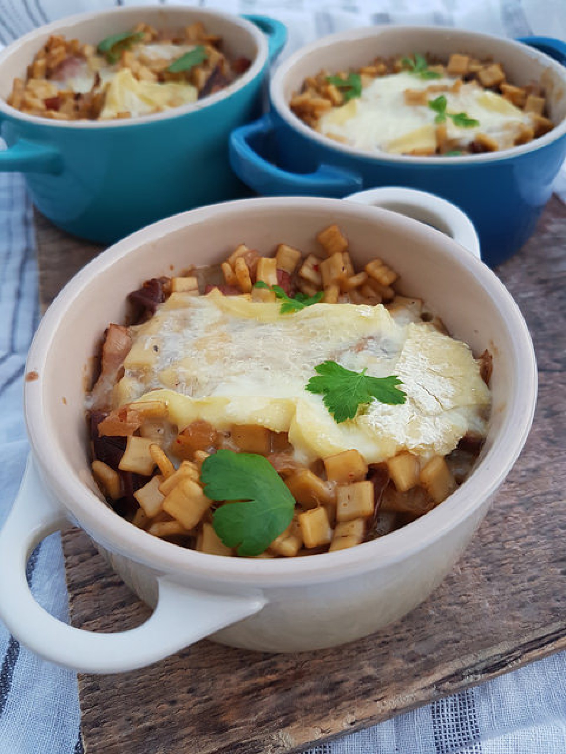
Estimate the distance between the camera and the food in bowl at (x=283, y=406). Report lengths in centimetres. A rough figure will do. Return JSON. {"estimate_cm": 29}
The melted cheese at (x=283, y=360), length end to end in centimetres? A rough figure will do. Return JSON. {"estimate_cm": 9}
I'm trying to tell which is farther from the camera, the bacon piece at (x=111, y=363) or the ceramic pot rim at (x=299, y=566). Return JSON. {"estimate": "bacon piece"}
